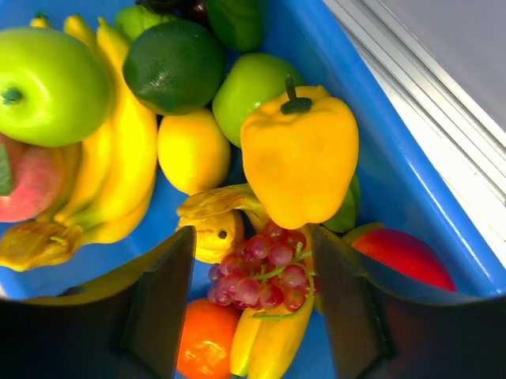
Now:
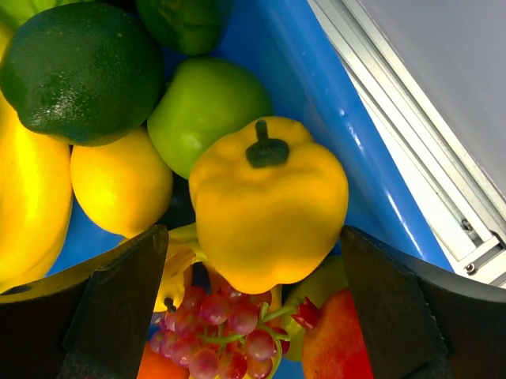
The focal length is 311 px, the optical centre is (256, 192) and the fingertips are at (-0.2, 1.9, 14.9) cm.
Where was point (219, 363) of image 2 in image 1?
[260, 290]
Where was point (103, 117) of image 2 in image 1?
[183, 89]
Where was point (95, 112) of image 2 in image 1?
[178, 85]
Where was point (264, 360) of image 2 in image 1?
[297, 287]
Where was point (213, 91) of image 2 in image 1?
[259, 75]
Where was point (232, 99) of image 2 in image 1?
[272, 79]
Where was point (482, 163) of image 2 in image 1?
out of view
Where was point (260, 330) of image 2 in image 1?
[295, 265]
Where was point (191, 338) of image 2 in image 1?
[239, 273]
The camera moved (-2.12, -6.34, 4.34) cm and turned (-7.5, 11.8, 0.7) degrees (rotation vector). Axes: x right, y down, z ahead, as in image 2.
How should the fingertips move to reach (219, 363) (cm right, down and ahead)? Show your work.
In image 1: (260, 290)
Lens distortion: small
Corrected for the turn = (260, 290) rotated by (7.5, -11.8, -0.7) degrees = (197, 248)
Disparity in y = 248 - 363 = -115 px
Pixels from centre = 248 - 192 = 56 px
Depth = (focal length * move down - pixels from centre * move ahead) / disparity = (311 * (-6.34) - 56 * 4.34) / (-115) = (-1971.74 - 243.04) / (-115) = -2214.78 / (-115) = 19.3 cm
Right of the camera = (x - centre x) * depth / focal length = (219 - 256) * 19.3 / 311 = -2.3 cm
Down from the camera = (y - centre y) * depth / focal length = (363 - 192) * 19.3 / 311 = 10.6 cm
Offset = (right, down, depth) - fingertips = (-2.3, 10.6, 19.3) - (-0.2, 1.9, 14.9) = (-2.1, 8.7, 4.4) cm
Between the fingers? no
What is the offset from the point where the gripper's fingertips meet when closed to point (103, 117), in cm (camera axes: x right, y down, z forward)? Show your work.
In image 1: (183, 89)
Lens distortion: small
Corrected for the turn = (183, 89) rotated by (7.5, -11.8, -0.7) degrees = (103, 33)
Disparity in y = 33 - 117 = -84 px
Pixels from centre = 33 - 192 = -159 px
Depth = (focal length * move down - pixels from centre * move ahead) / disparity = (311 * (-6.34) - (-159) * 4.34) / (-84) = (-1971.74 - (-690.06)) / (-84) = -1281.68 / (-84) = 15.3 cm
Right of the camera = (x - centre x) * depth / focal length = (103 - 256) * 15.3 / 311 = -7.5 cm
Down from the camera = (y - centre y) * depth / focal length = (117 - 192) * 15.3 / 311 = -3.7 cm
Offset = (right, down, depth) - fingertips = (-7.5, -3.7, 15.3) - (-0.2, 1.9, 14.9) = (-7.3, -5.6, 0.4) cm
Between the fingers? no
